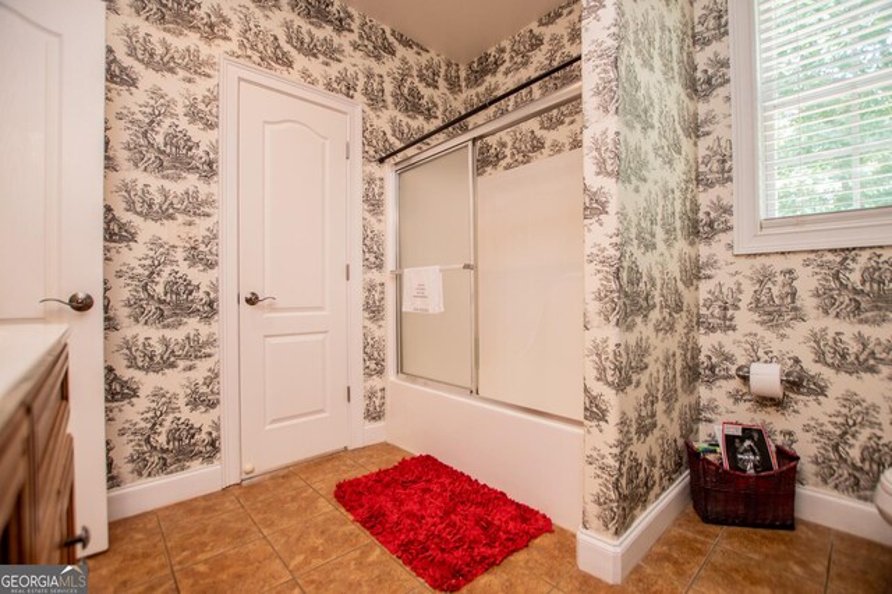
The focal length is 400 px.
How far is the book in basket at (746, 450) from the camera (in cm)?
161.7
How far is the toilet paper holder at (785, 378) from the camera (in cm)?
162.8
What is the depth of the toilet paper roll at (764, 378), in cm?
162.2
